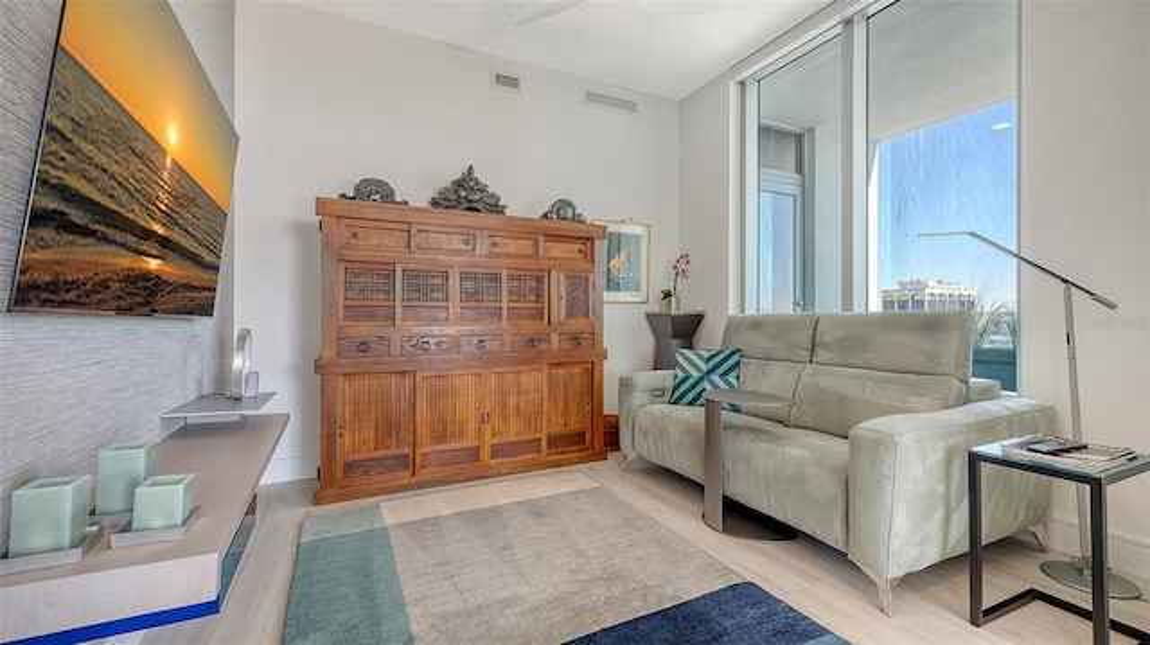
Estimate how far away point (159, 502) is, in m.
0.992
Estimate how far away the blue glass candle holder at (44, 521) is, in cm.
89.2
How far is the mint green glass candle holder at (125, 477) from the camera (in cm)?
113.0
